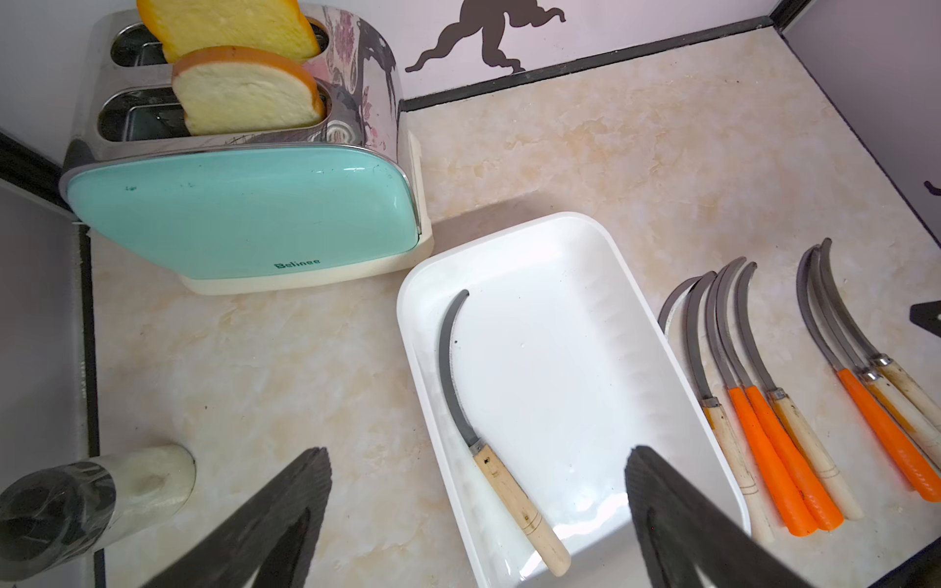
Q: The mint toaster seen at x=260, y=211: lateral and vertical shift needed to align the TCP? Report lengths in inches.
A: 6 inches to the left, 1 inch up
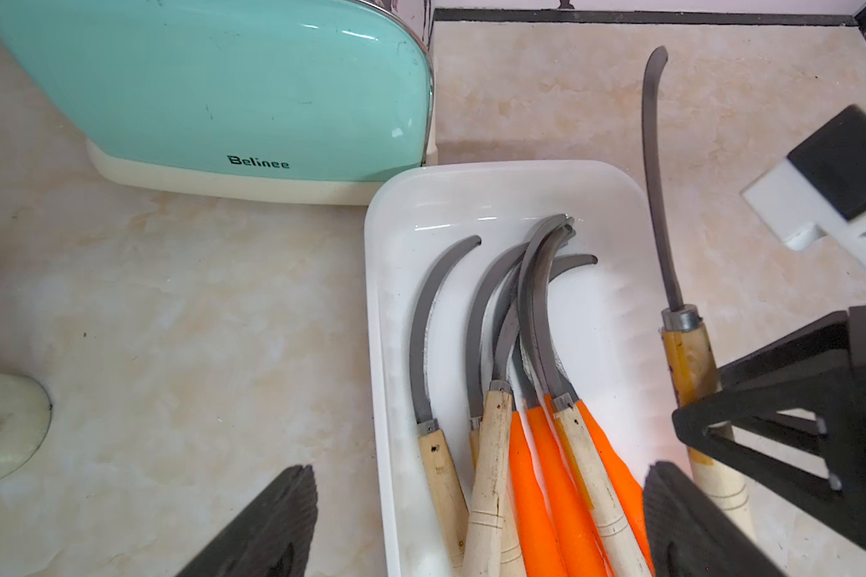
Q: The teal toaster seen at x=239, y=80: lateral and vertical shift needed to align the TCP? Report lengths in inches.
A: 5 inches to the left, 2 inches up
